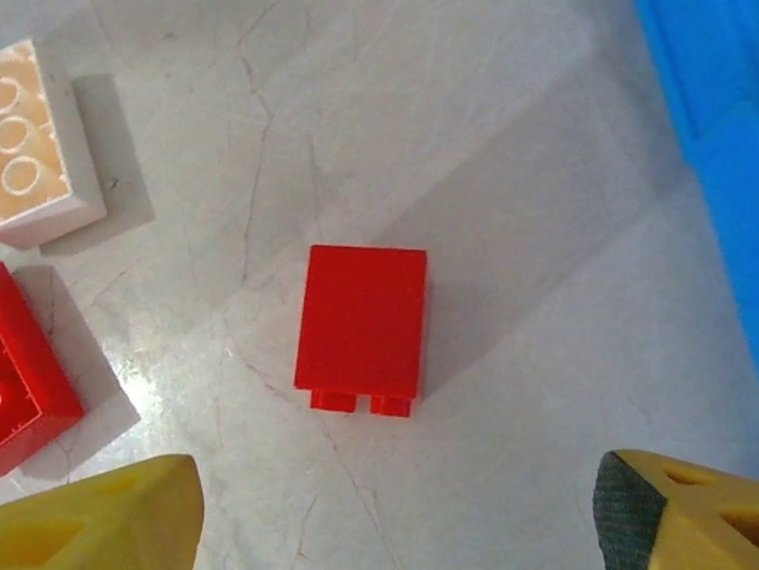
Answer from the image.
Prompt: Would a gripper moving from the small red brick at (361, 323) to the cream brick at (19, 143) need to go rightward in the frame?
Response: No.

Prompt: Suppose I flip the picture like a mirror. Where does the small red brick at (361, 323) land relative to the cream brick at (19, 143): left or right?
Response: Left.

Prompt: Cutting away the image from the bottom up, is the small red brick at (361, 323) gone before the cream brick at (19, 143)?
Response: Yes.

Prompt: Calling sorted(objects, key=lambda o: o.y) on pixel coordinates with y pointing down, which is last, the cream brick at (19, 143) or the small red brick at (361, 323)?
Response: The small red brick.

